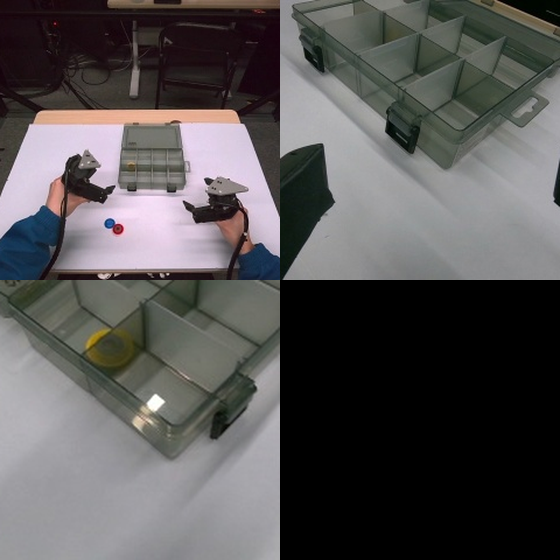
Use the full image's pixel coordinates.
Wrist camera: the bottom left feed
1. Determine whether point (91, 555) or point (128, 297) is closer to the camera.
(a) point (91, 555)
(b) point (128, 297)
a
2. What's the distance to the yellow disc at pixel (110, 345) from the camera position?
(a) 12.5 inches
(b) 7.9 inches
b
3. Estimate the camera's range to point (47, 532).
(a) 7.1 inches
(b) 4.3 inches
(c) 11.9 inches
(d) 20.0 inches
a
4. What is the depth separation between point (197, 428) and point (216, 290), the farther of the two?
(a) 2.9 inches
(b) 1.8 inches
b
5. What's the distance to point (143, 317) from the camera position?
(a) 8.1 inches
(b) 5.4 inches
(c) 3.6 inches
(d) 2.4 inches
a
6. what is distance between the yellow disc at pixel (110, 345) and point (143, 317)
1.0 inches
